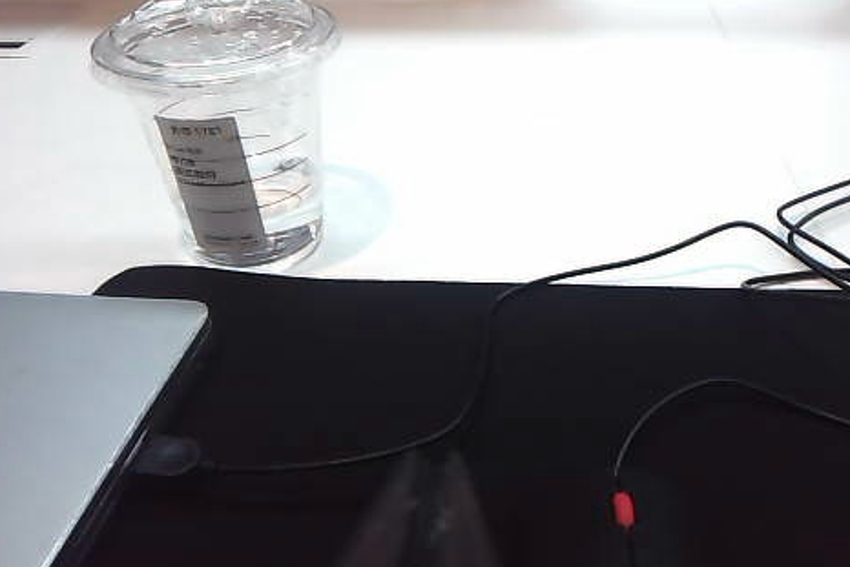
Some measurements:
[INFO] the laptop at (48, 387) separation from fingertips (centimeters): 24
